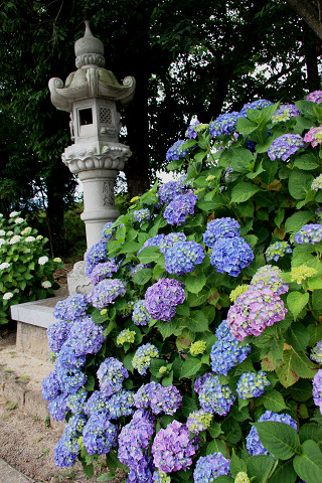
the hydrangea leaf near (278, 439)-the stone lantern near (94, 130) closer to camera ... the hydrangea leaf
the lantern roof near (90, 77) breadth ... 0.59 meters
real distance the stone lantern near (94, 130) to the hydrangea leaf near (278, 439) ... 2.80 meters
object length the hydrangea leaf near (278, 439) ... 0.16 meters
